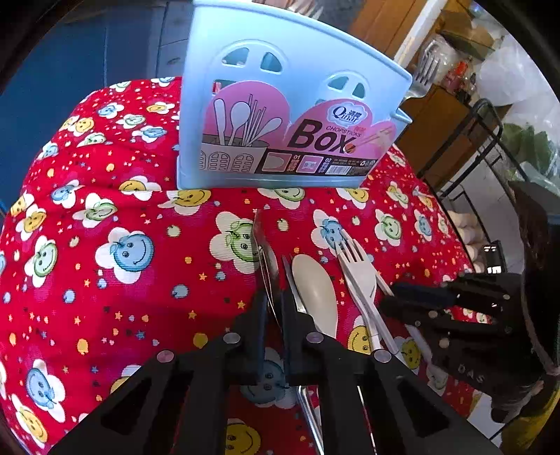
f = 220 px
* **distance from the thin metal blade @ (263, 252) to the spoon @ (315, 291) (cm):** 4.0
* **larger camera distance point (209, 353) or the thin metal blade @ (263, 252):** thin metal blade @ (263, 252)
* **3D dist point (368, 296) to point (236, 60) (cm):** 16.8
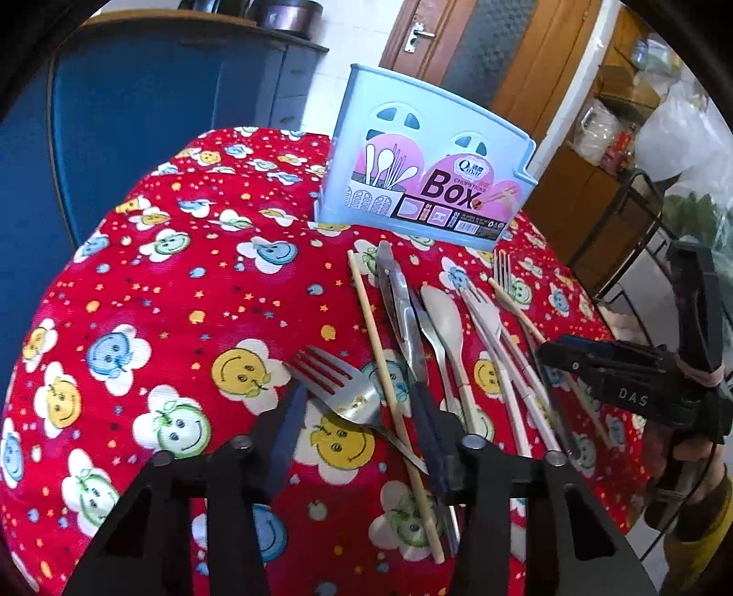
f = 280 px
* **distance from the metal fork @ (348, 394) to the counter @ (151, 284) (cm):** 13.1
* **larger camera distance the counter @ (151, 284) or point (318, 466):** counter @ (151, 284)
* **3D dist the wooden chopstick @ (390, 390) to point (291, 518) (cm):** 7.7
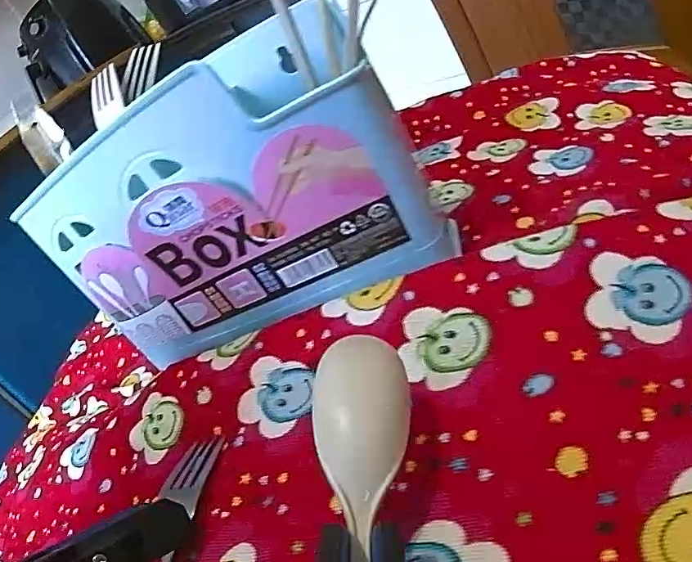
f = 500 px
* **distance from point (672, 35) to the blue utensil box @ (231, 227) (cm):** 129.9
* **larger camera distance point (60, 509) or the cream spoon @ (362, 415):** point (60, 509)
* **3D dist point (472, 401) to the cream spoon @ (362, 415) (cm):** 4.5
